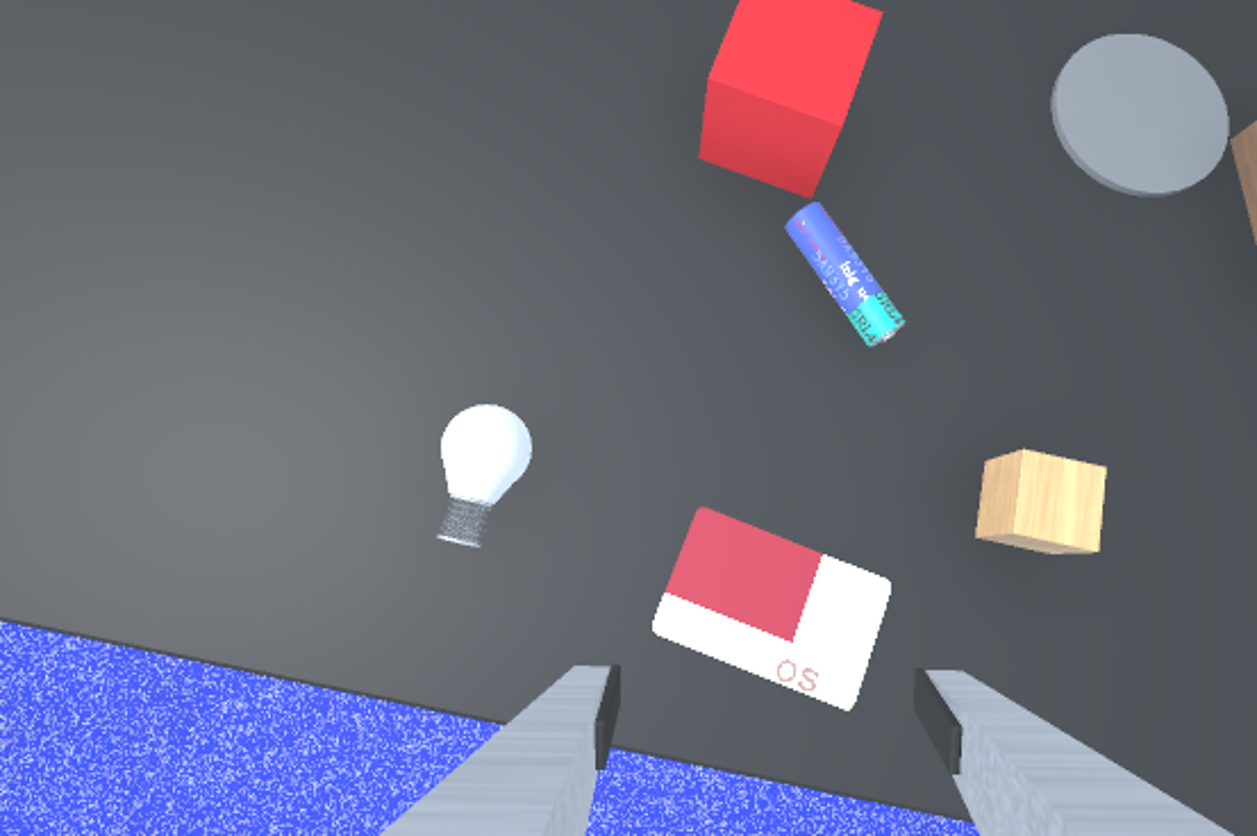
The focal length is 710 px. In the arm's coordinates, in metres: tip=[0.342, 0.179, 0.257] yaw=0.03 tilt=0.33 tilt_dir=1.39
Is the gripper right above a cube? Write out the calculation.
Cube: at (785, 80)
Spot straight below the gripper: (696, 615)
Error right in the picture ≈ 0.028 m
Error up in the picture ≈ 0.204 m
Picture right, in the arm's axes = (cos(yaw), sin(yaw)) = (cos(0.03), sin(0.03)) = (1.000, 0.030)
Picture up, in the arm's axes = (-sin(yaw), cos(yaw)) = (-0.030, 1.000)
Move = error right × picture right + error up × picture up = 0.028 × (1.000, 0.030) + 0.204 × (-0.030, 1.000) = (0.022, 0.205) m
New position = tip + move = (0.342, 0.179) + (0.022, 0.205) = (0.364, 0.384) m
Distance to move = √(0.022² + 0.205²) = 0.206 m
Lined up (within 0.02 m)? 0.206 ≥ 0.02, so no
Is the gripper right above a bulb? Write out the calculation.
Bulb: at (480, 466)
Spot straight below the gripper: (696, 615)
Error right in the picture ≈ -0.082 m
Error up in the picture ≈ 0.054 m
Picture right, in the arm's axes = (cos(yaw), sin(yaw)) = (cos(0.03), sin(0.03)) = (1.000, 0.030)
Picture up, in the arm's axes = (-sin(yaw), cos(yaw)) = (-0.030, 1.000)
Move = error right × picture right + error up × picture up = -0.082 × (1.000, 0.030) + 0.054 × (-0.030, 1.000) = (-0.084, 0.052) m
New position = tip + move = (0.342, 0.179) + (-0.084, 0.052) = (0.258, 0.231) m
Distance to move = √((-0.084)² + 0.052²) = 0.099 m
Lined up (within 0.02 m)? 0.099 ≥ 0.02, so no
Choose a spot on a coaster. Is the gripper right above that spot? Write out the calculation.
Coaster: at (1139, 114)
Spot straight below the gripper: (696, 615)
Error right in the picture ≈ 0.208 m
Error up in the picture ≈ 0.235 m
Picture right, in the arm's axes = (cos(yaw), sin(yaw)) = (cos(0.03), sin(0.03)) = (1.000, 0.030)
Picture up, in the arm's axes = (-sin(yaw), cos(yaw)) = (-0.030, 1.000)
Move = error right × picture right + error up × picture up = 0.208 × (1.000, 0.030) + 0.235 × (-0.030, 1.000) = (0.201, 0.241) m
New position = tip + move = (0.342, 0.179) + (0.201, 0.241) = (0.543, 0.420) m
Distance to move = √(0.201² + 0.241²) = 0.314 m
Lined up (within 0.02 m)? 0.314 ≥ 0.02, so no
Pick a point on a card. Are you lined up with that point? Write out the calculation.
Card: at (773, 607)
Spot straight below the gripper: (696, 615)
Error right in the picture ≈ 0.031 m
Error up in the picture ≈ 0.004 m
Picture right, in the arm's axes = (cos(yaw), sin(yaw)) = (cos(0.03), sin(0.03)) = (1.000, 0.030)
Picture up, in the arm's axes = (-sin(yaw), cos(yaw)) = (-0.030, 1.000)
Move = error right × picture right + error up × picture up = 0.031 × (1.000, 0.030) + 0.004 × (-0.030, 1.000) = (0.031, 0.005) m
New position = tip + move = (0.342, 0.179) + (0.031, 0.005) = (0.373, 0.184) m
Distance to move = √(0.031² + 0.005²) = 0.031 m
Lined up (within 0.02 m)? 0.031 ≥ 0.02, so no
